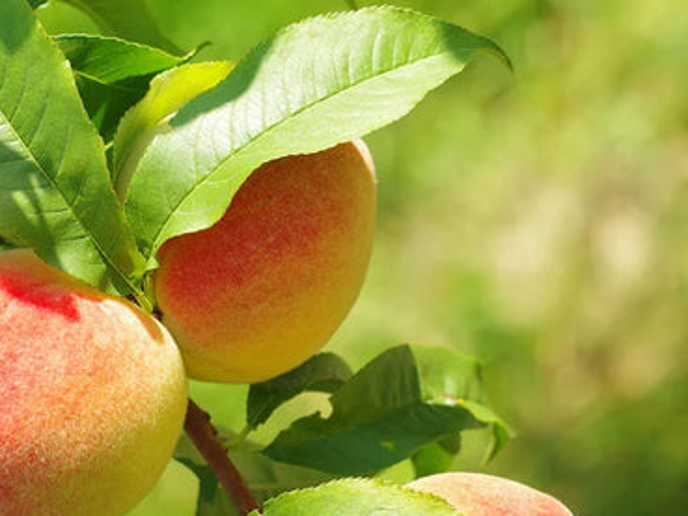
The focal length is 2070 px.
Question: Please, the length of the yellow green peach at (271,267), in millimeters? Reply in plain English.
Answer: Around 65 millimeters long.

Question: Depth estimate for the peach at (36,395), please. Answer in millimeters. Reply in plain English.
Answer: 452 millimeters, roughly.

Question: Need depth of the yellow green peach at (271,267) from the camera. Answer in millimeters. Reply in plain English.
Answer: 477 millimeters from the camera.

